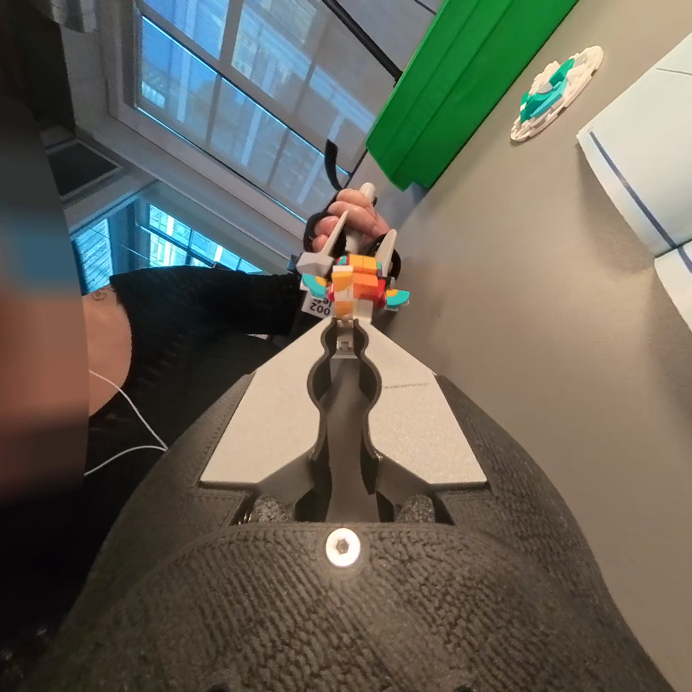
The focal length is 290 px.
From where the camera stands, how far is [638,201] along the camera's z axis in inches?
4.13

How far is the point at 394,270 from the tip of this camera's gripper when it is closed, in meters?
0.168

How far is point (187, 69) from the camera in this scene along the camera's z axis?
251.0 centimetres

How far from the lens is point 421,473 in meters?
0.066

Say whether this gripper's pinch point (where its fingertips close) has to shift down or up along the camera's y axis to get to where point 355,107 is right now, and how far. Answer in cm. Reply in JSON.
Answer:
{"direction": "up", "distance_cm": 199.6}

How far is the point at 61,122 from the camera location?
2.475m

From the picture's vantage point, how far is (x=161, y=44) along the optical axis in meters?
2.415

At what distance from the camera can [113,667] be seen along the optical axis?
38mm

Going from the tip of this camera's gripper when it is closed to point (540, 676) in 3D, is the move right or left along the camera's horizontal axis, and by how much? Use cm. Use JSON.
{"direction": "right", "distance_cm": 2.5}

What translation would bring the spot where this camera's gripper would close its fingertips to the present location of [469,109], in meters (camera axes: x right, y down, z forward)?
(0.139, -0.253, 0.173)

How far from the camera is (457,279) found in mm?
215

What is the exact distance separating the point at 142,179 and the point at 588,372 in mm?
3759

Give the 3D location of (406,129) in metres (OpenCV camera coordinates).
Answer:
(0.070, -0.255, 0.341)

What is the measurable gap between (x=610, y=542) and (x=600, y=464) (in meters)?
0.021

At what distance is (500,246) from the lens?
190 mm

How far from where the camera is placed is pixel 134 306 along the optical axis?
34.6cm

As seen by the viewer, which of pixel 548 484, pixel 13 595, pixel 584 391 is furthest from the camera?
pixel 13 595

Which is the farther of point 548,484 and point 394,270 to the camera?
point 394,270

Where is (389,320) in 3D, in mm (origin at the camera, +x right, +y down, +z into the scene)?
(43, -25, 289)

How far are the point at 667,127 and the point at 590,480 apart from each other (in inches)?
5.10

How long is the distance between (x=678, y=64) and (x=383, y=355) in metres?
0.187

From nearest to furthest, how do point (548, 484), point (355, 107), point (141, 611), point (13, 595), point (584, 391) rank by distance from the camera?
point (141, 611) → point (548, 484) → point (584, 391) → point (13, 595) → point (355, 107)

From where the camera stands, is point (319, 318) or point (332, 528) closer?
point (332, 528)

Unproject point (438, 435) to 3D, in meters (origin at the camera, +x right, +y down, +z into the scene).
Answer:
(0.024, 0.023, 0.075)

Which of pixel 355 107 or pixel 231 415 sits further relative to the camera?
pixel 355 107

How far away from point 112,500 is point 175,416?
0.087 metres

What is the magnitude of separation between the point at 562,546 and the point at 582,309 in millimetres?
101
